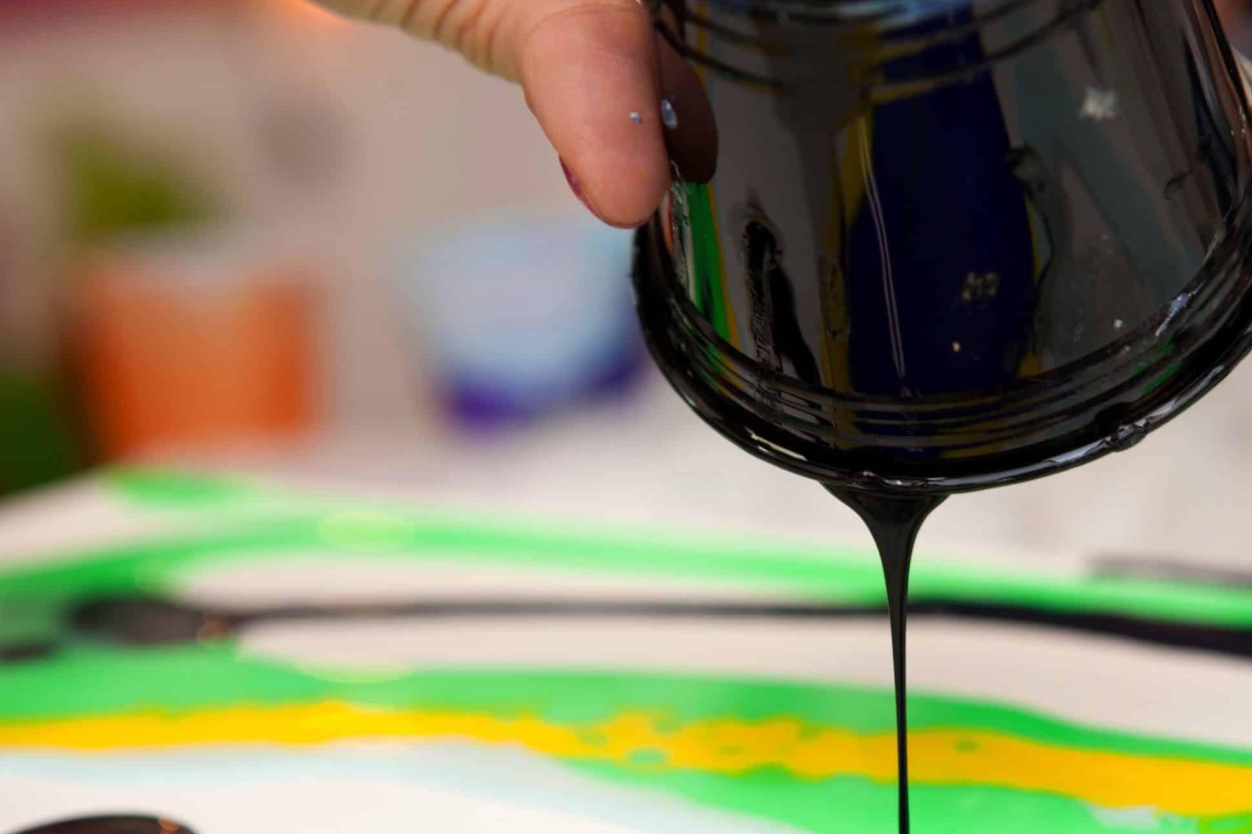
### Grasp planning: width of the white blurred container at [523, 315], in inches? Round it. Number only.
3

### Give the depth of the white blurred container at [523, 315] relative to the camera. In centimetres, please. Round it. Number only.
74

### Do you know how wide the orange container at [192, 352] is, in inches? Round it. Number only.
4

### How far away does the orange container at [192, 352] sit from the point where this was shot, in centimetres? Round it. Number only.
78

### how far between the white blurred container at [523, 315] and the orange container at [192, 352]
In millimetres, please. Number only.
133

